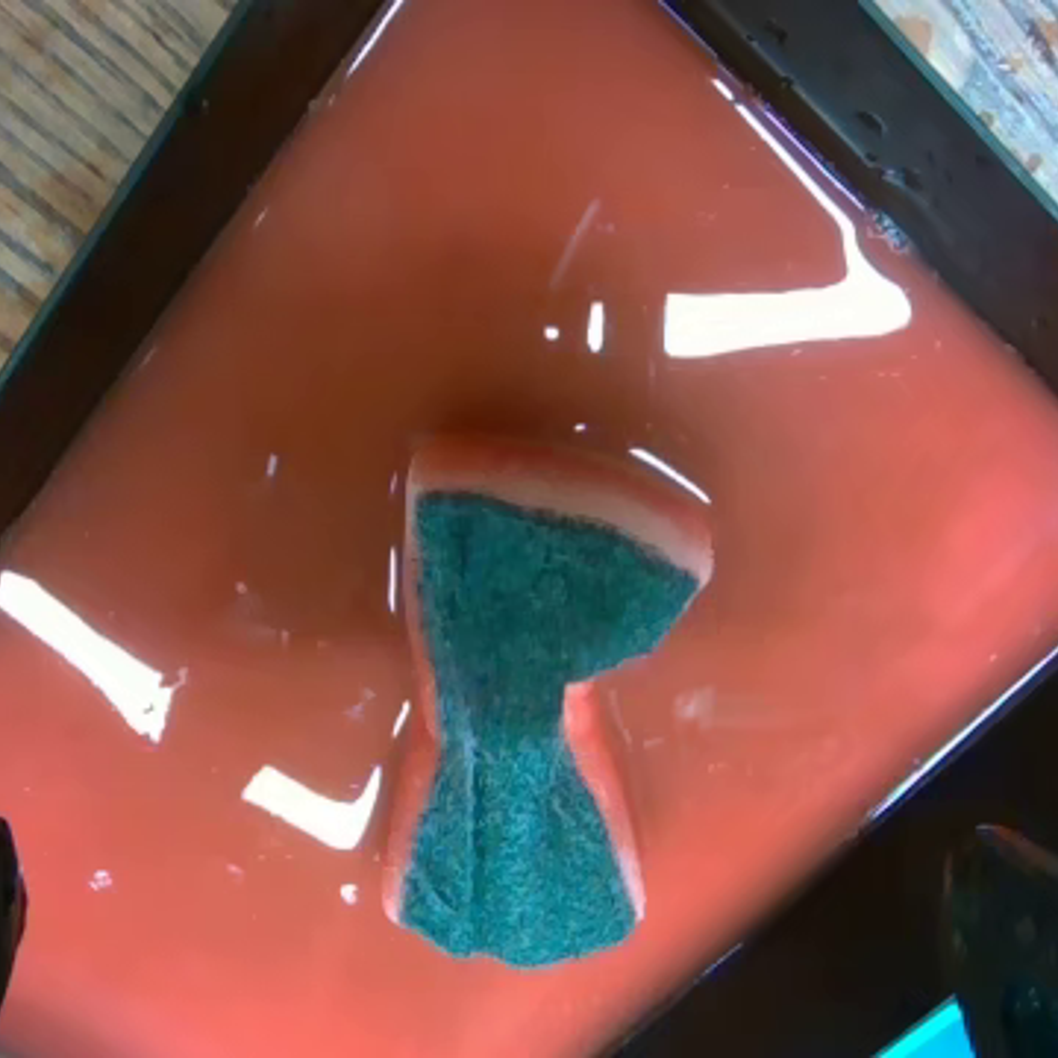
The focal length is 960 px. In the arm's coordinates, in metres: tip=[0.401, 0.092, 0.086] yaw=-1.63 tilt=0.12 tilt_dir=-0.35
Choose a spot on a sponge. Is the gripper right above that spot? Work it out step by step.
Sponge: pixel (556, 545)
Going straight down, the gripper lands at: (468, 614)
Error right in the image ≈ 0.013 m
Error up in the image ≈ 0.012 m
Image right, in the arm's axes = (cos(yaw), sin(yaw)) = (cos(-1.63), sin(-1.63)) = (-0.059, -0.998)
Image up, in the arm's axes = (-sin(yaw), cos(yaw)) = (0.998, -0.059)
Move = error right · image right + error up · image up = 0.013 · (-0.059, -0.998) + 0.012 · (0.998, -0.059) = (0.011, -0.014) m
Target = tip + move = (0.401, 0.092) + (0.011, -0.014) = (0.412, 0.078) m
Length of the move = √(0.011² + (-0.014)²) = 0.018 m
Lined up (within 0.02 m)? 0.018 < 0.02, so yes
